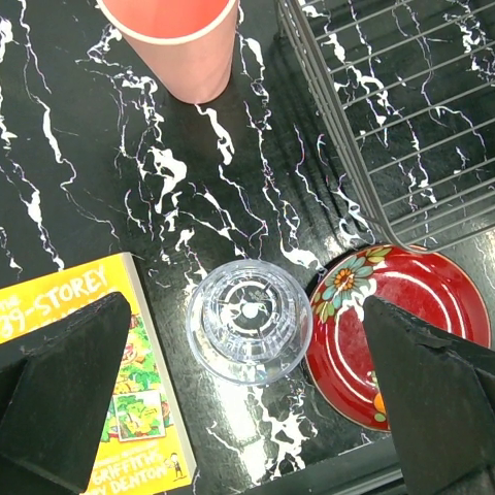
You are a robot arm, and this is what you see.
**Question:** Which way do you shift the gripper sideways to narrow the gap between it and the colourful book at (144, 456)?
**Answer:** left

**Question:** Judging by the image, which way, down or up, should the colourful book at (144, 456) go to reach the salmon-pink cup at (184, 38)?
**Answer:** up

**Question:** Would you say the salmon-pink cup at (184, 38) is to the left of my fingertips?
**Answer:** Yep.

